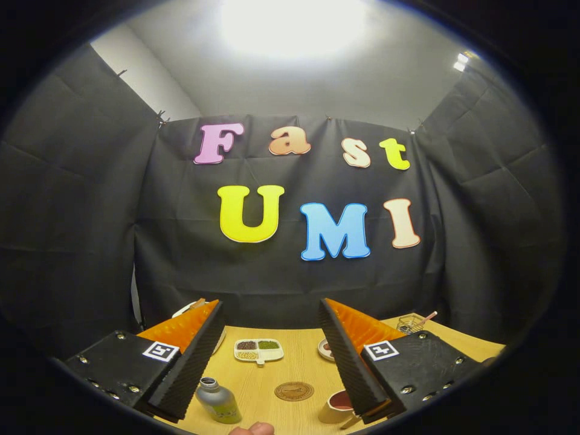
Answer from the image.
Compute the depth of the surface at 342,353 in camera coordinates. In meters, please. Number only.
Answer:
0.082
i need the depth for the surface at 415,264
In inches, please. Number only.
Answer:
34.1
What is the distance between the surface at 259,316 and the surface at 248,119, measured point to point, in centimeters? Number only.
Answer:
121.1
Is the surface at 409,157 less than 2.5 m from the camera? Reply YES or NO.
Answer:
YES.
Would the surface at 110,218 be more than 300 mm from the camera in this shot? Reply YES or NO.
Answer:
YES.
